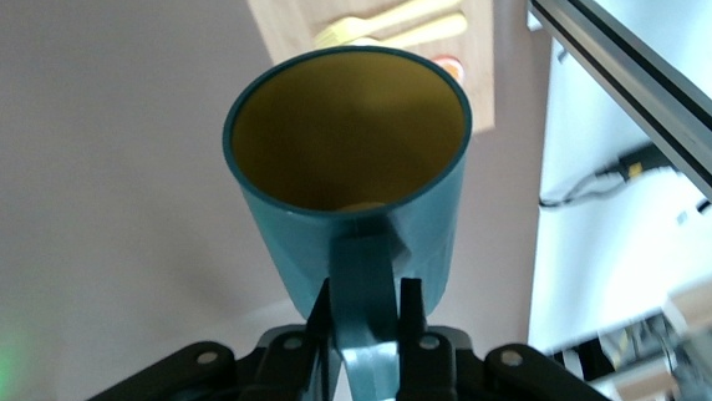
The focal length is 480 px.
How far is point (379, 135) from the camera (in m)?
0.197
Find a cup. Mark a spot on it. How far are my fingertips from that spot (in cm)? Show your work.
Where the fingertips would meet: at (372, 324), depth ~ 16.4 cm
Cup: at (346, 140), depth ~ 20.0 cm
Forward = object depth - fingertip depth = 20.0 - 16.4 = 3.6 cm
Right of the fingertips ~ -1.3 cm
Down from the fingertips ~ -6.3 cm
Distance = sqrt(forward**2 + right**2 + down**2) = sqrt(3.6**2 + (-1.3)**2 + (-6.3)**2) = 7.4 cm
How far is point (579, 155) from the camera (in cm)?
78.5
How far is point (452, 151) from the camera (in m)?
0.174
